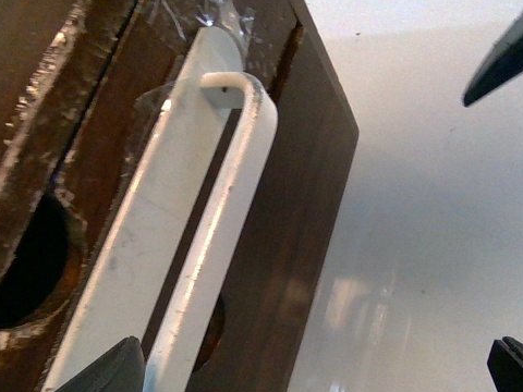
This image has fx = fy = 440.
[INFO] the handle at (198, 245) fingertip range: 5 centimeters.
